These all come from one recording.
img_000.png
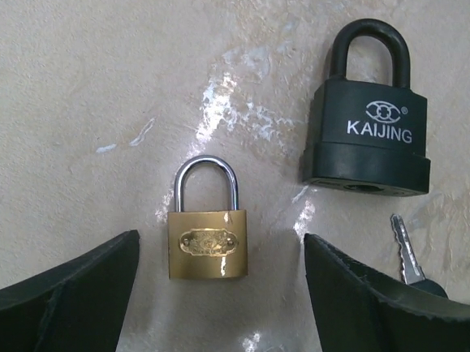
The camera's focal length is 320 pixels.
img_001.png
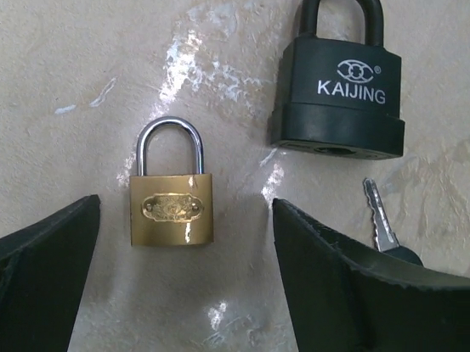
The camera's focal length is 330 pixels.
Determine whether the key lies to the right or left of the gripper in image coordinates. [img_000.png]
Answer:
Right.
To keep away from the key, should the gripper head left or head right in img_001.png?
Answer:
Left.
